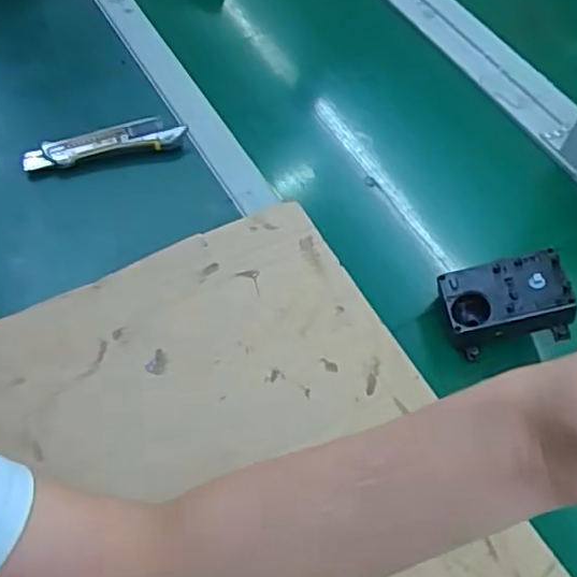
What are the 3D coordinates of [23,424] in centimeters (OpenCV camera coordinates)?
(-19.4, 10.0, 48.5)

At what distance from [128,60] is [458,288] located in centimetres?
45.2

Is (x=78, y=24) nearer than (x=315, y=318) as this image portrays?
No

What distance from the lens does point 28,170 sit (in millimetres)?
617

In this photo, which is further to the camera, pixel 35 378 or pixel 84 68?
pixel 84 68

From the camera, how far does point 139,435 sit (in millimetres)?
493

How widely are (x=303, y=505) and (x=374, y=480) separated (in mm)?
46

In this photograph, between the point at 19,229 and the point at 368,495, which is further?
the point at 19,229

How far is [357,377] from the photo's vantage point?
52.7cm

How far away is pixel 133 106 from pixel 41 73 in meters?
0.130

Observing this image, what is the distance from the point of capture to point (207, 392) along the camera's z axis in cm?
51.0

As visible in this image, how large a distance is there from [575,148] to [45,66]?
1.897 feet

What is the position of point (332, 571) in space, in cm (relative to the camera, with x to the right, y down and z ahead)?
(2.1, 13.5, 31.5)

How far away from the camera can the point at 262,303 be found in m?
0.562

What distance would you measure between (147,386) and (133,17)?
47.8cm

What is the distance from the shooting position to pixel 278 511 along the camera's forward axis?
1.095 ft

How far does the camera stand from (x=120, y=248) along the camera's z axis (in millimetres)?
577

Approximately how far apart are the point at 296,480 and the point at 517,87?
60.8 centimetres

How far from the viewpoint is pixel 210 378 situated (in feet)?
1.695

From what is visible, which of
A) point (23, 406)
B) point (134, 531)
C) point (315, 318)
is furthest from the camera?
point (315, 318)

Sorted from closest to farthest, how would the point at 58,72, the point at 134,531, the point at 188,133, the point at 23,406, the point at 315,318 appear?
the point at 134,531 < the point at 23,406 < the point at 315,318 < the point at 188,133 < the point at 58,72

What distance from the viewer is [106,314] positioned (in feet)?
1.762

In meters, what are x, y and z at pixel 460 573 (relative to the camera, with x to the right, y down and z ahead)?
(0.118, 0.196, 0.452)
